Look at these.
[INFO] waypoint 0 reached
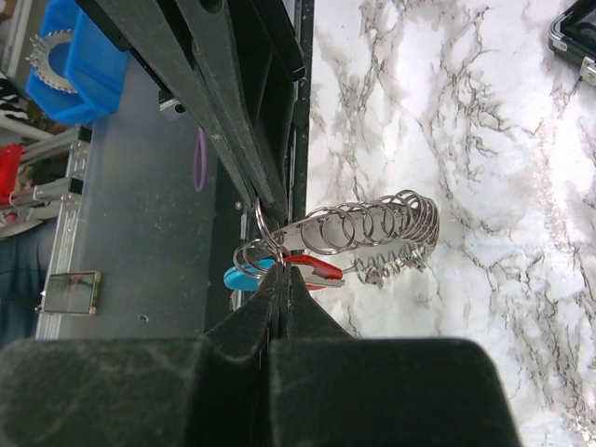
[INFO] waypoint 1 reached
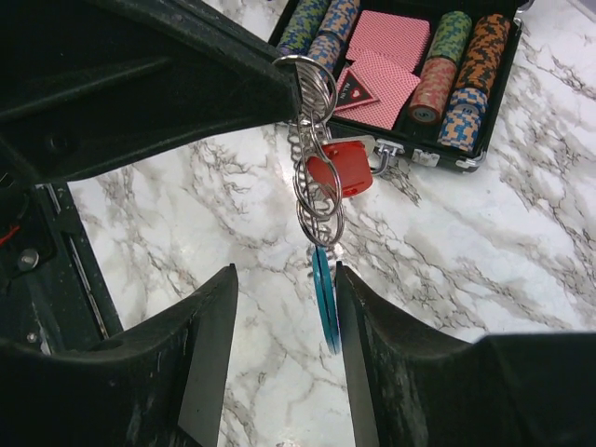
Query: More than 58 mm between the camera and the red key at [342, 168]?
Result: Yes.
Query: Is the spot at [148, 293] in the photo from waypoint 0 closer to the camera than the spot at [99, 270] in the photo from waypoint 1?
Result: No.
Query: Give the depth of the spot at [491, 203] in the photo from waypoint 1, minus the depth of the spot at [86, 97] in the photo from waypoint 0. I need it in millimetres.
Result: -267 mm.
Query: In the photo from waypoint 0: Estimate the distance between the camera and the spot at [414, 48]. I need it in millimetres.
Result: 431 mm.
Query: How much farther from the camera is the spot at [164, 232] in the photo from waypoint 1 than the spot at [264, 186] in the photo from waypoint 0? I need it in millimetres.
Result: 328 mm.
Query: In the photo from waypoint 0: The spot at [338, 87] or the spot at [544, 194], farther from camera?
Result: The spot at [338, 87].
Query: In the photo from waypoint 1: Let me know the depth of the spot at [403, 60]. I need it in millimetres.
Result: 456 mm.
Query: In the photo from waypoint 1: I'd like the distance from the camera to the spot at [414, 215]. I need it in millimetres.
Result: 425 mm.
